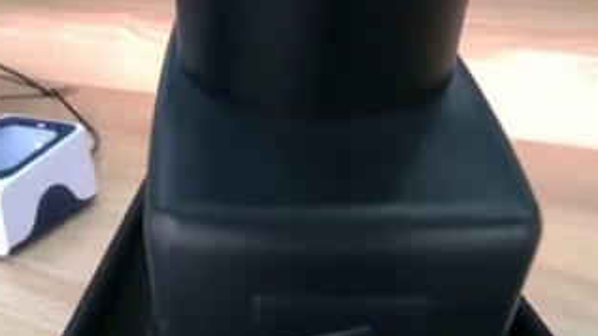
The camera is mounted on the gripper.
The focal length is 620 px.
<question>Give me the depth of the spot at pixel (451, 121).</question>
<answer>I'd estimate 6.9 cm.</answer>
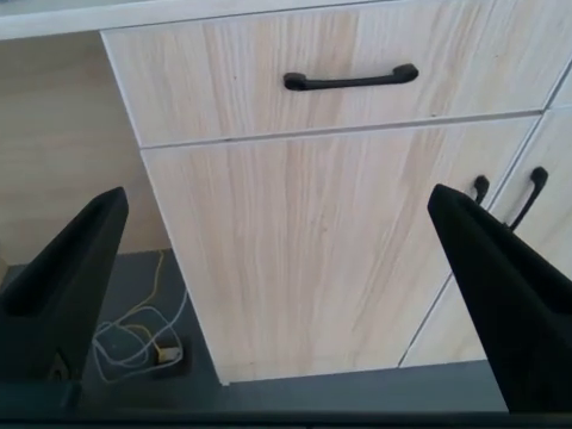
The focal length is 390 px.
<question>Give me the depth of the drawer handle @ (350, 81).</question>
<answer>I'd estimate 38.6 cm.</answer>
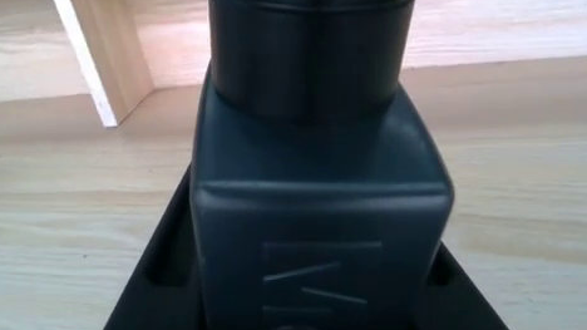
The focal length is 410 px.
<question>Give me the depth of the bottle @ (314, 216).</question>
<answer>I'd estimate 5.8 cm.</answer>
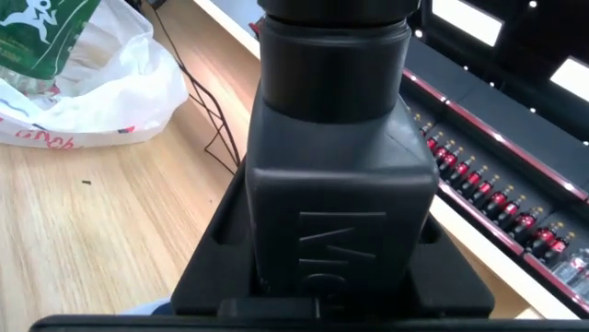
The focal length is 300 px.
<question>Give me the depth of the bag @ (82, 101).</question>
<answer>I'd estimate 20.3 cm.</answer>
